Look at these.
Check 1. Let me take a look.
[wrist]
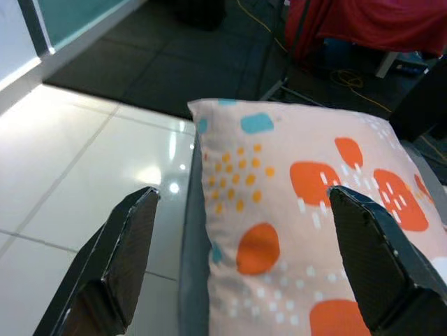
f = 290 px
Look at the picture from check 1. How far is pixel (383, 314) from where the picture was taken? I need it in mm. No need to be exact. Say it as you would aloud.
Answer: Seventy-five millimetres
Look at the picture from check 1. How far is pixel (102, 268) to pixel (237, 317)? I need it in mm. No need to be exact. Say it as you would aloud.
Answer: Two hundred seventy-four millimetres
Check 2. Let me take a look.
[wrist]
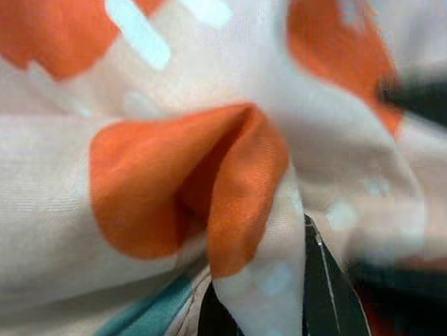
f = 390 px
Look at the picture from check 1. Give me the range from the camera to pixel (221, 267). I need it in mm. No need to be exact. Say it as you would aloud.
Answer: Three hundred forty-four millimetres
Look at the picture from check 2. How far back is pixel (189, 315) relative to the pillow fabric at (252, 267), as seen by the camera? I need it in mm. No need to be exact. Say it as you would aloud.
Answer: Twenty-five millimetres
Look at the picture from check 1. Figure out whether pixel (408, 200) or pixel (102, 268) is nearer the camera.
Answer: Pixel (102, 268)
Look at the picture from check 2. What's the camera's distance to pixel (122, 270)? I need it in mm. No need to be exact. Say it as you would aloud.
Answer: Seventy millimetres
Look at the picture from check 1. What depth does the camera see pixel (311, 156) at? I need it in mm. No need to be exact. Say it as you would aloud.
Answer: Three hundred eighty-eight millimetres
